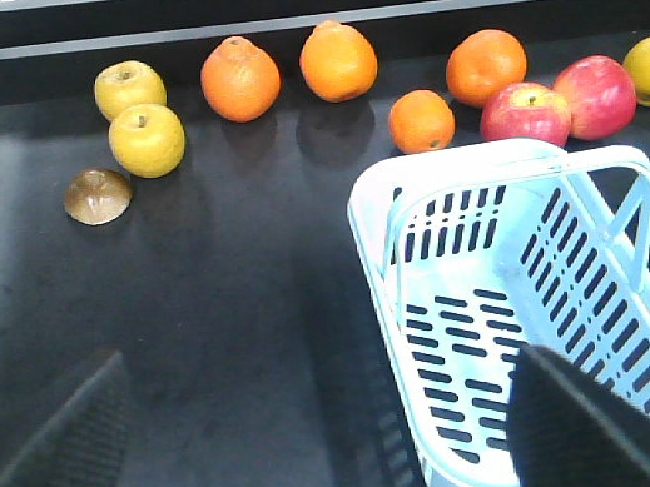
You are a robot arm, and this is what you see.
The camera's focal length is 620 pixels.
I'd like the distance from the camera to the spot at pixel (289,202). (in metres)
0.687
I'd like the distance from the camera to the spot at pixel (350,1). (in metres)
0.870
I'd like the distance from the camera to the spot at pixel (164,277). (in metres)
0.628
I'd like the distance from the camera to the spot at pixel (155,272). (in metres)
0.631
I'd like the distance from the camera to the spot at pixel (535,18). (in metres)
0.818
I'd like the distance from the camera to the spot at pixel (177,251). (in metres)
0.648
